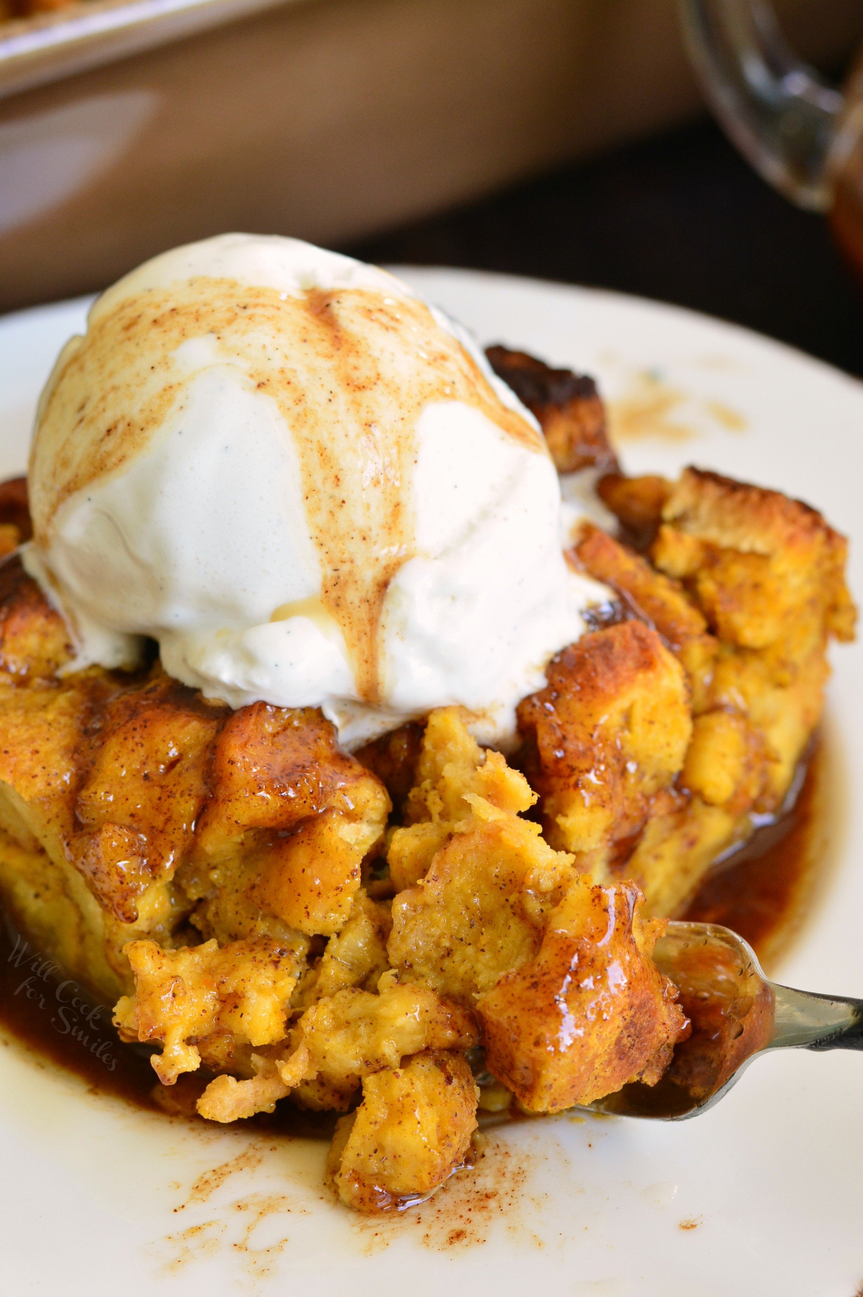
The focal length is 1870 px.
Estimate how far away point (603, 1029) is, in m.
0.17
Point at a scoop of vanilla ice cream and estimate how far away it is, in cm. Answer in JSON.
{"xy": [300, 494], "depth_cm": 18.4}
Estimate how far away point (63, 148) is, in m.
0.26
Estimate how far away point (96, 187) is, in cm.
26.5
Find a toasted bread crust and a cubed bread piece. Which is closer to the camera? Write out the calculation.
Toasted bread crust: pixel (559, 409), depth ≈ 22.5 cm
Cubed bread piece: pixel (606, 738), depth ≈ 19.4 cm
Comparison: 19.4 < 22.5
Answer: cubed bread piece
